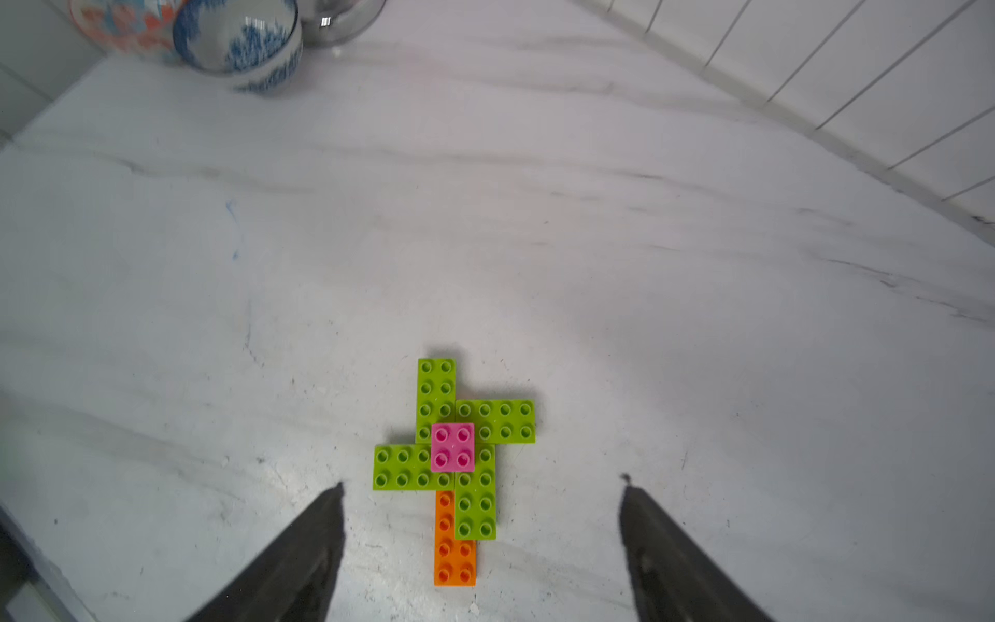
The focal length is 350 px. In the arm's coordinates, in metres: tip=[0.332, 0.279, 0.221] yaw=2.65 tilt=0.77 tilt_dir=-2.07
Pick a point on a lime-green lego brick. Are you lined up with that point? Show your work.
Lime-green lego brick: pixel (402, 463)
Spot straight below the gripper: (489, 457)
Offset right in the image ≈ -0.069 m
Offset up in the image ≈ -0.004 m
Image right, in the arm's axes = (cos(yaw), sin(yaw)) = (cos(2.65), sin(2.65)) = (-0.882, 0.472)
Image up, in the arm's axes = (-sin(yaw), cos(yaw)) = (-0.472, -0.882)
Move = offset right × image right + offset up × image up = -0.069 × (-0.882, 0.472) + (-0.004) × (-0.472, -0.882) = (0.063, -0.029) m
New position = tip + move = (0.332, 0.279) + (0.063, -0.029) = (0.395, 0.250) m
Distance to move = √(0.063² + (-0.029)²) = 0.069 m
Lined up (within 0.02 m)? 0.069 ≥ 0.02, so no
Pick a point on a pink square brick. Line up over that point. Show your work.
Pink square brick: pixel (451, 435)
Spot straight below the gripper: (489, 457)
Offset right in the image ≈ -0.029 m
Offset up in the image ≈ 0.015 m
Image right, in the arm's axes = (cos(yaw), sin(yaw)) = (cos(2.65), sin(2.65)) = (-0.882, 0.472)
Image up, in the arm's axes = (-sin(yaw), cos(yaw)) = (-0.472, -0.882)
Move = offset right × image right + offset up × image up = -0.029 × (-0.882, 0.472) + 0.015 × (-0.472, -0.882) = (0.018, -0.027) m
New position = tip + move = (0.332, 0.279) + (0.018, -0.027) = (0.350, 0.252) m
Distance to move = √(0.018² + (-0.027)²) = 0.032 m
Lined up already (within 0.02 m)? 0.032 ≥ 0.02, so no
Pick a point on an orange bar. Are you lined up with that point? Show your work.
Orange bar: pixel (454, 551)
Spot straight below the gripper: (489, 457)
Offset right in the image ≈ -0.028 m
Offset up in the image ≈ -0.065 m
Image right, in the arm's axes = (cos(yaw), sin(yaw)) = (cos(2.65), sin(2.65)) = (-0.882, 0.472)
Image up, in the arm's axes = (-sin(yaw), cos(yaw)) = (-0.472, -0.882)
Move = offset right × image right + offset up × image up = -0.028 × (-0.882, 0.472) + (-0.065) × (-0.472, -0.882) = (0.055, 0.044) m
New position = tip + move = (0.332, 0.279) + (0.055, 0.044) = (0.387, 0.323) m
Distance to move = √(0.055² + 0.044²) = 0.070 m
Lined up (within 0.02 m)? 0.070 ≥ 0.02, so no
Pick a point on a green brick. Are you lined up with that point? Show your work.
Green brick: pixel (437, 370)
Spot straight below the gripper: (489, 457)
Offset right in the image ≈ -0.044 m
Offset up in the image ≈ 0.063 m
Image right, in the arm's axes = (cos(yaw), sin(yaw)) = (cos(2.65), sin(2.65)) = (-0.882, 0.472)
Image up, in the arm's axes = (-sin(yaw), cos(yaw)) = (-0.472, -0.882)
Move = offset right × image right + offset up × image up = -0.044 × (-0.882, 0.472) + 0.063 × (-0.472, -0.882) = (0.009, -0.076) m
New position = tip + move = (0.332, 0.279) + (0.009, -0.076) = (0.341, 0.203) m
Distance to move = √(0.009² + (-0.076)²) = 0.077 m
Lined up (within 0.02 m)? 0.077 ≥ 0.02, so no
